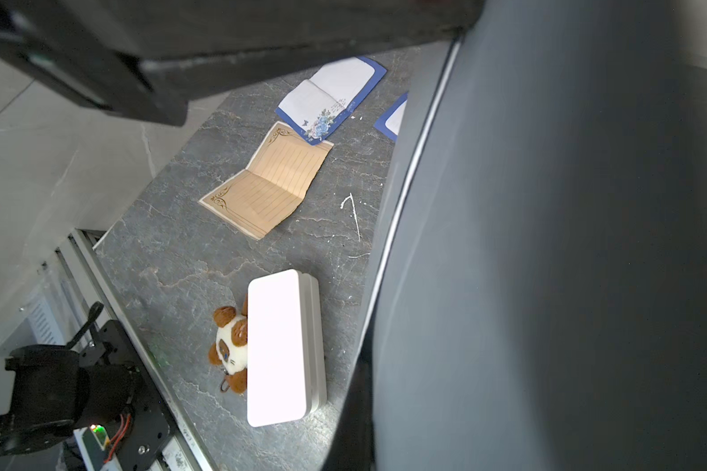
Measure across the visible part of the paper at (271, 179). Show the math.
Real size ≈ 16.0 cm
Endpoints: (229, 222), (308, 143)
Size in pixels = √((308 - 229)² + (222 - 143)²) = 112 px
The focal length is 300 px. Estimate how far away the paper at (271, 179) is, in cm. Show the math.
Depth = focal length × real size / size in pixels = 300 × 16.0 / 112 = 42.9 cm
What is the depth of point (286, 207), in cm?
43.4
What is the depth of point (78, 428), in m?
0.339
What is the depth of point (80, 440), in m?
0.361
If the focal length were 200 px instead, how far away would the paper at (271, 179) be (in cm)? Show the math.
Depth = focal length × real size / size in pixels = 200 × 16.0 / 112 = 28.6 cm
